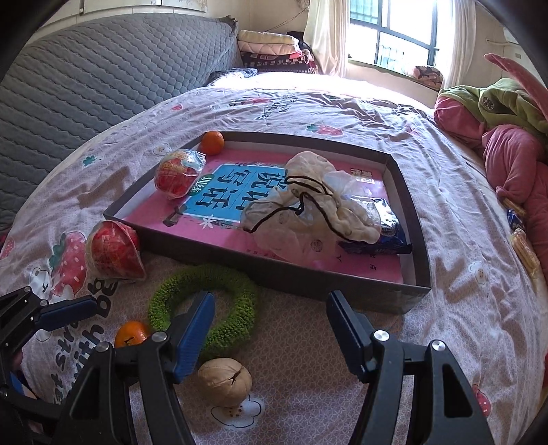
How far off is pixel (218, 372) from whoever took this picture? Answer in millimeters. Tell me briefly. From the lens, pixel (218, 372) is about 95 millimeters away.
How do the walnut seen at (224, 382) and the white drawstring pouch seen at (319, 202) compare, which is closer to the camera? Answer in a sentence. Between the walnut seen at (224, 382) and the white drawstring pouch seen at (319, 202), the lens is nearest to the walnut.
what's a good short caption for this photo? robot gripper over a bedroom clutter scene
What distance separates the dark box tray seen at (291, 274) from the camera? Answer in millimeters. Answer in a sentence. The estimated depth of the dark box tray seen at (291, 274) from the camera is 130 millimeters.
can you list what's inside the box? sheer pouch, blue card, dark blue packet, red and clear wrapped item, small orange ball
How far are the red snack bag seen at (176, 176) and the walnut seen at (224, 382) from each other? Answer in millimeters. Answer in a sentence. The vector from the red snack bag seen at (176, 176) to the walnut seen at (224, 382) has a length of 192 millimeters.
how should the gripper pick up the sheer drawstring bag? pinch a gathered fold of the fabric gently and lift slowly so the thin material doesn't snag or tear.
